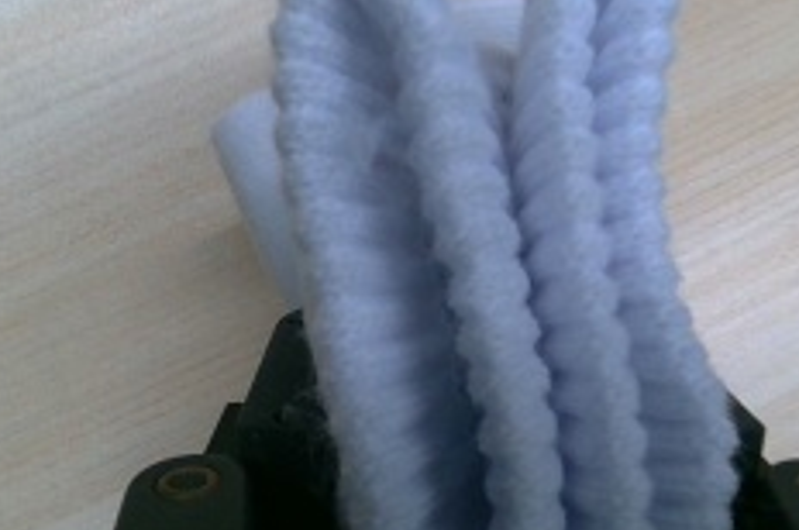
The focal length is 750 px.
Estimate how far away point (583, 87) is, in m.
0.074
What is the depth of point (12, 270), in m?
0.123
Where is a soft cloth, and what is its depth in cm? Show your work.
Pixel: (525, 394)
Edges: (313, 356), (687, 317)
Apparent span = √((687 - 313)² + (356 - 317)²) = 376 px
True span ≈ 3.6 cm
Distance from the camera = focal length × true span / apparent span = 750 × 3.6 / 376 = 7.2 cm
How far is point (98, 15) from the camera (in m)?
0.122
